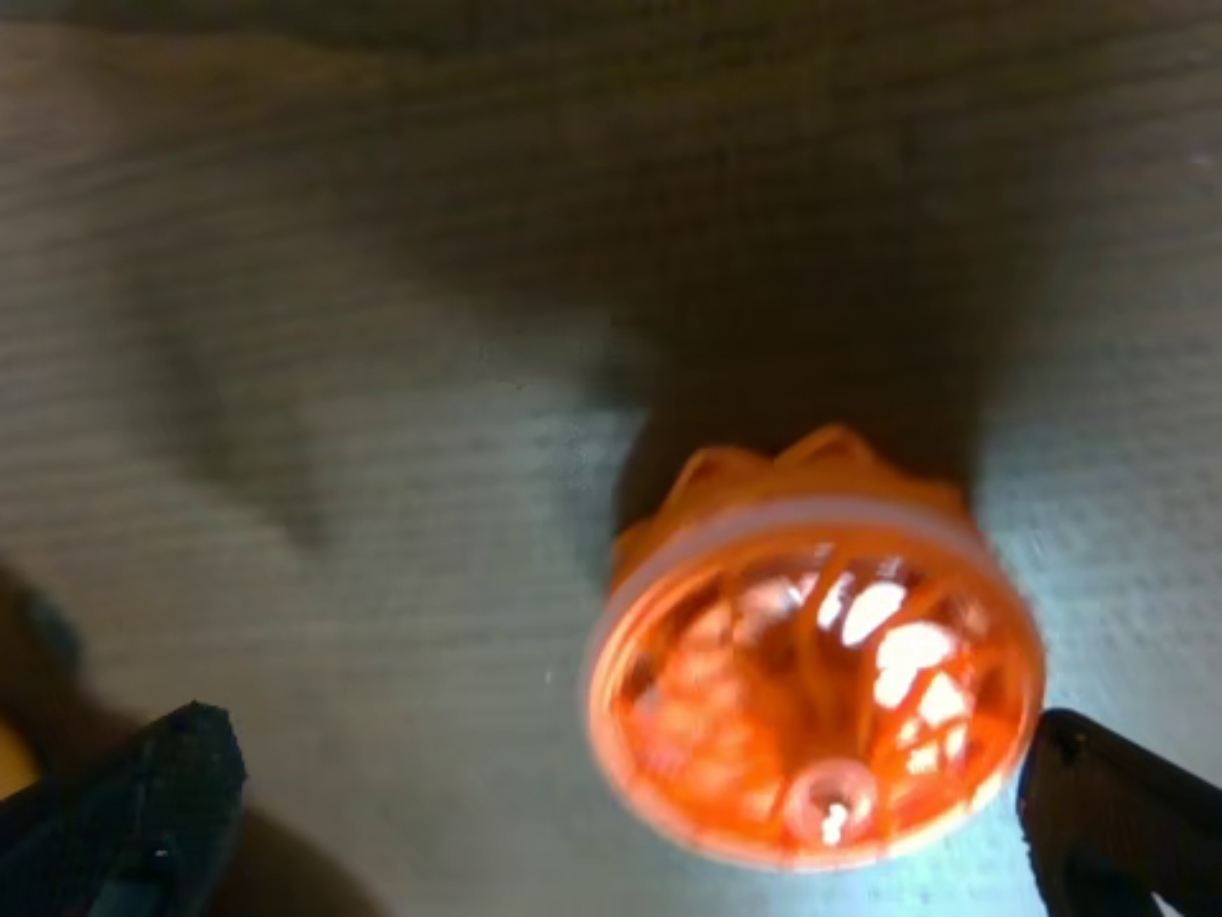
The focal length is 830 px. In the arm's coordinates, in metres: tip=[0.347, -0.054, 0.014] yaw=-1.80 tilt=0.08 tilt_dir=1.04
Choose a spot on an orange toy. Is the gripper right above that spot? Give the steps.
Orange toy: pixel (818, 676)
Going straight down, the gripper lands at: (609, 752)
Offset right in the picture ≈ 0.022 m
Offset up in the picture ≈ 0.013 m
Picture right, in the arm's axes = (cos(yaw), sin(yaw)) = (cos(-1.80), sin(-1.80)) = (-0.227, -0.974)
Picture up, in the arm's axes = (-sin(yaw), cos(yaw)) = (0.974, -0.227)
Move = offset right × picture right + offset up × picture up = 0.022 × (-0.227, -0.974) + 0.013 × (0.974, -0.227) = (0.008, -0.024) m
Goal = tip + move = (0.347, -0.054) + (0.008, -0.024) = (0.355, -0.078) m
Distance to move = √(0.008² + (-0.024)²) = 0.025 m
Lined up (within 0.02 m)? 0.025 ≥ 0.02, so no
